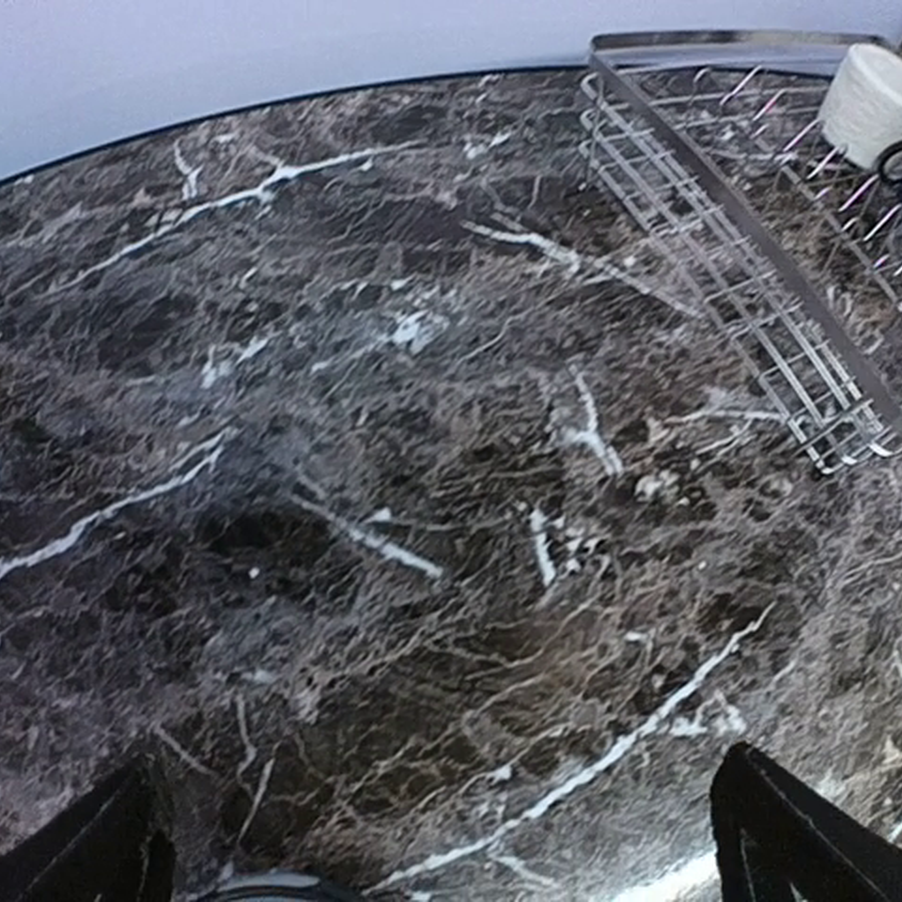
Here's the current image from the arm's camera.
- The rack near (784, 264) sits on which side of the fingers, left or right? Answer in a sentence.
- Relative to the gripper, the rack near (784, 264) is on the right.
- Tell me whether the jaws would still fall short of the rack near (784, 264) once pushed 3.6 in along their axis.
- Yes.
- Where is the rack near (784, 264) vertically relative to where my hand is pointing, in the wrist camera image, in inches? Answer in a sentence.
- In the gripper's own frame, the rack near (784, 264)'s up/down displacement from the approach line is 2.4 in up.
